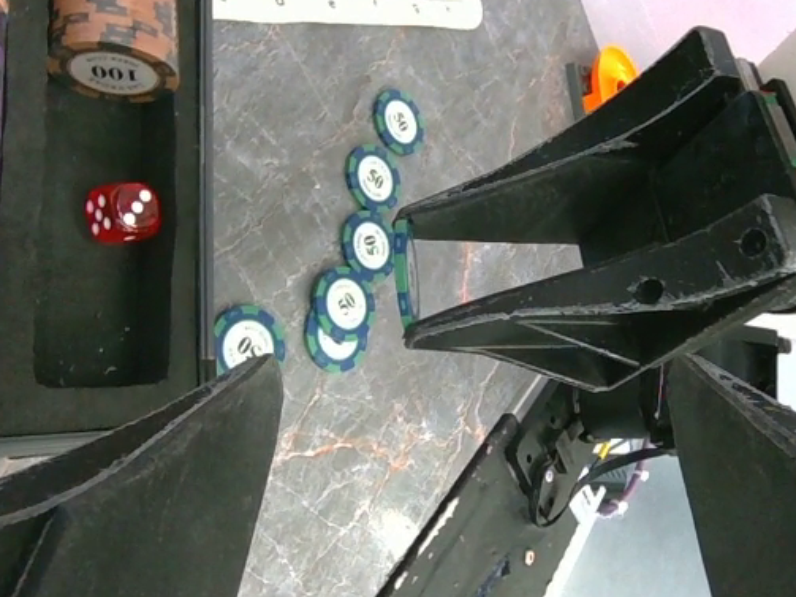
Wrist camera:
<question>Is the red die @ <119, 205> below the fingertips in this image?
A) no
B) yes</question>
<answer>A</answer>
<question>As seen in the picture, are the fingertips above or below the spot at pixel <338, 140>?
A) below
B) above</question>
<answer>A</answer>
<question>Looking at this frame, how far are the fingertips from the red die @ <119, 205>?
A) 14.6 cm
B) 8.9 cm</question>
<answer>A</answer>
